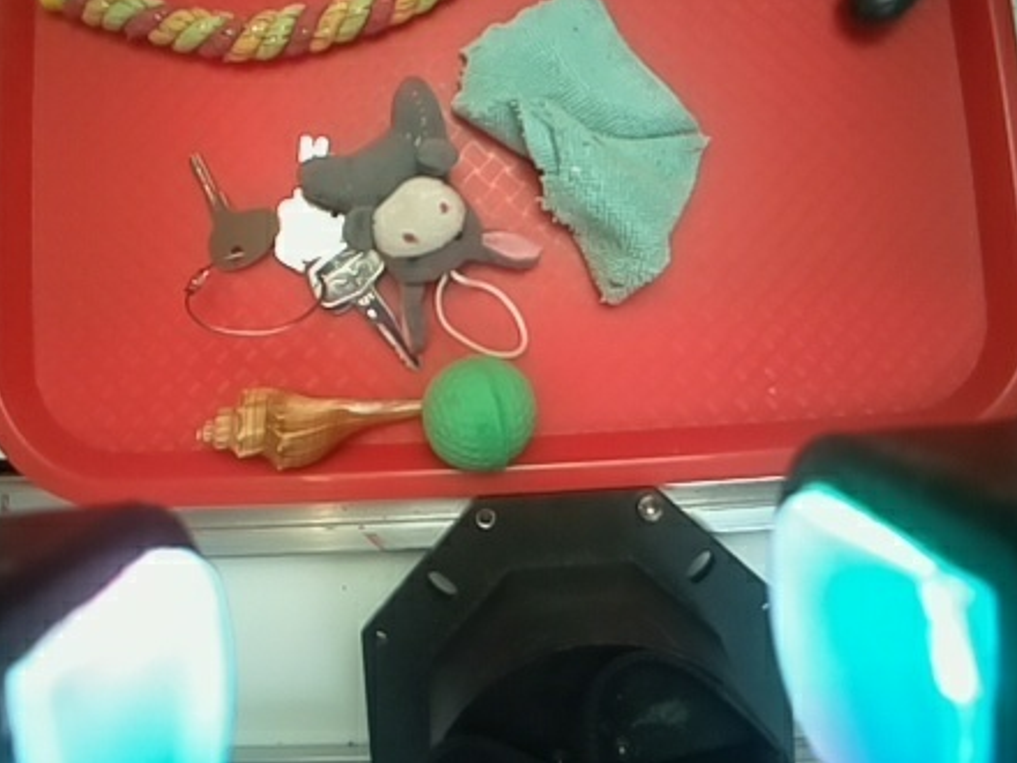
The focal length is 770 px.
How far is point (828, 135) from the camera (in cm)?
30.4
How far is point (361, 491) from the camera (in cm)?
27.9
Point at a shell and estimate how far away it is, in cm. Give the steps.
Position in the image: (280, 428)
Edge pixels: (306, 465), (311, 396)
Apparent size = √((311 - 306)² + (465 - 396)²) = 69 px
Actual size ≈ 2.5 cm
Depth = focal length · actual size / apparent size = 770 · 2.5 / 69 = 27.9 cm
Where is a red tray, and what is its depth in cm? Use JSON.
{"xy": [821, 384], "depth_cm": 29.4}
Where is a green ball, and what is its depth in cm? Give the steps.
Position in the image: (481, 415)
Edge pixels: (479, 357), (479, 470)
Apparent size = 470 - 357 = 113 px
Actual size ≈ 4.0 cm
Depth = focal length · actual size / apparent size = 770 · 4.0 / 113 = 27.3 cm
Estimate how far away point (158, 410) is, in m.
0.294
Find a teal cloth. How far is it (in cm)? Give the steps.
Position in the image: (590, 142)
Edge pixels: (503, 23), (671, 237)
Apparent size = √((671 - 503)² + (237 - 23)²) = 272 px
Actual size ≈ 10.6 cm
Depth = focal length · actual size / apparent size = 770 · 10.6 / 272 = 30.0 cm
